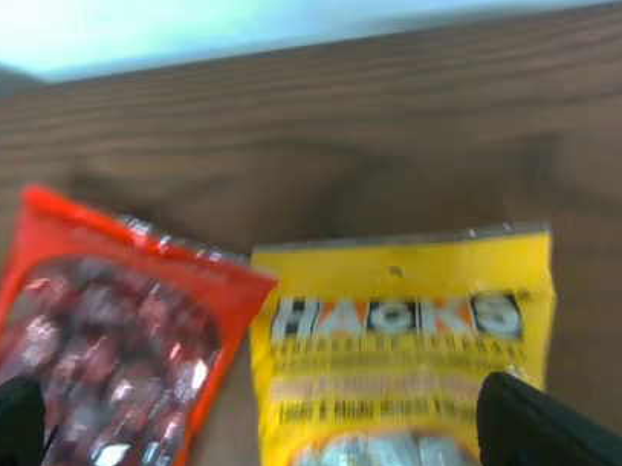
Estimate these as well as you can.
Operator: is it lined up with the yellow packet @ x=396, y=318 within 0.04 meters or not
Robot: no
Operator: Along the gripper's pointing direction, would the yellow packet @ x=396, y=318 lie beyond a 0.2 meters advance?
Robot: no
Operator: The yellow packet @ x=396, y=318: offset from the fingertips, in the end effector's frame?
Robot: right by 0.051 meters / down by 0.031 meters / forward by 0.078 meters
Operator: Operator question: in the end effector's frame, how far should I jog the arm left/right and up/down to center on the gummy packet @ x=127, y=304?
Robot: left by 0.047 meters / down by 0.030 meters
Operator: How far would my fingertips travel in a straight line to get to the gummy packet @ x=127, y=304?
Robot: approx. 0.102 meters
